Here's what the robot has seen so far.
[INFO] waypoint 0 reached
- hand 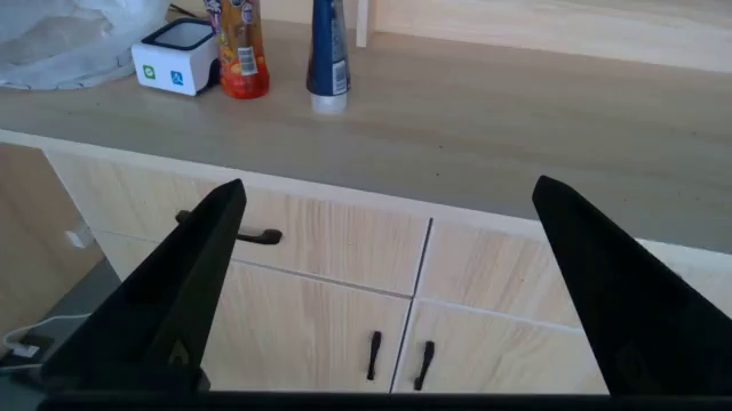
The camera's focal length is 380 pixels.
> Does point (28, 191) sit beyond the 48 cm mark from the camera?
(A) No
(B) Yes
B
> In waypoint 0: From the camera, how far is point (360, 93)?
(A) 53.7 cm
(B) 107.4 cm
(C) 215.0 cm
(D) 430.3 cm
A
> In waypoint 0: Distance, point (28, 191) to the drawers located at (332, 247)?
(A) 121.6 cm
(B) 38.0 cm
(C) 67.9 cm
A
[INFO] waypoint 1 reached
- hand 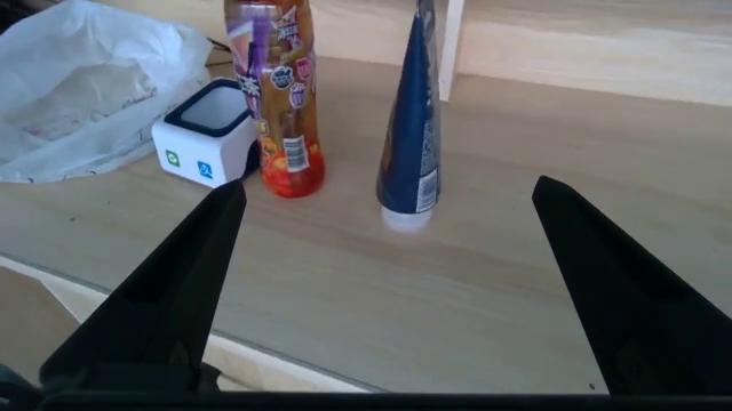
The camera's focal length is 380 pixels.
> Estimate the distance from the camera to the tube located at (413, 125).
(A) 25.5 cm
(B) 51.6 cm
A
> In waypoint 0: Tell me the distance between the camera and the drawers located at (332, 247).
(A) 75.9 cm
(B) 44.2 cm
B
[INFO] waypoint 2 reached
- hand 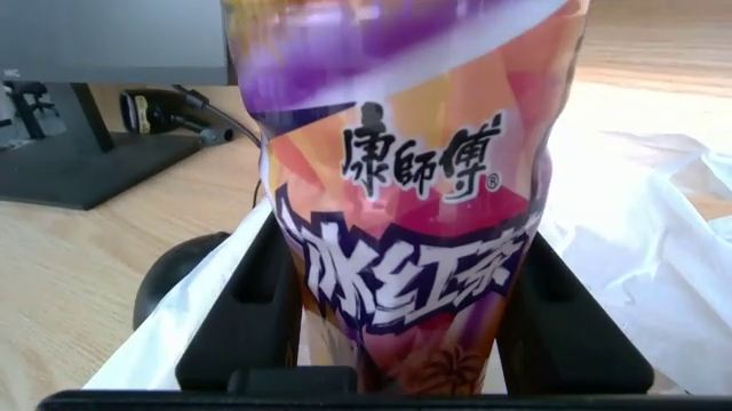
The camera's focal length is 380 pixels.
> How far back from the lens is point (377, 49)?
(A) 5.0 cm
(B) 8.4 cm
A
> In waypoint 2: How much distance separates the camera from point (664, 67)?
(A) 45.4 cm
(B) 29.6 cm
B
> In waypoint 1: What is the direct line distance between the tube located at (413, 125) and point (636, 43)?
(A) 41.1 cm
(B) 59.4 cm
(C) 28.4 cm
A
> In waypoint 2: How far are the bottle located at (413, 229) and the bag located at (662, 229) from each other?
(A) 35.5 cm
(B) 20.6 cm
B
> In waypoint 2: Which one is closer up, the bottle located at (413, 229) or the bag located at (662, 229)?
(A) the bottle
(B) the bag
A
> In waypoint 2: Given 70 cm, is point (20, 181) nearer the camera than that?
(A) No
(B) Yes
B
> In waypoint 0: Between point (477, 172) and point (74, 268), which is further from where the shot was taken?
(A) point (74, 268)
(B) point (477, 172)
A
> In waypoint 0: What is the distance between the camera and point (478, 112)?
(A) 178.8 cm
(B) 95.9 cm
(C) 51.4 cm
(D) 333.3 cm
C
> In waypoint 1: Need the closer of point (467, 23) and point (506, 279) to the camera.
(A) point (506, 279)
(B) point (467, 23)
A
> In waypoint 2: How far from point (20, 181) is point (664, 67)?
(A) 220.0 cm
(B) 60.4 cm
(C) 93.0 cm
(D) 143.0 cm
B
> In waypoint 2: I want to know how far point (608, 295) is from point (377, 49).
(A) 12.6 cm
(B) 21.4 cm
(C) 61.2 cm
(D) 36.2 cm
B
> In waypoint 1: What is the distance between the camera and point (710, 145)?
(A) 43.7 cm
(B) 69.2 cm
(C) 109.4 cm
A
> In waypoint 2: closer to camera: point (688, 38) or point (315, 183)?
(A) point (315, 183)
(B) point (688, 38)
A
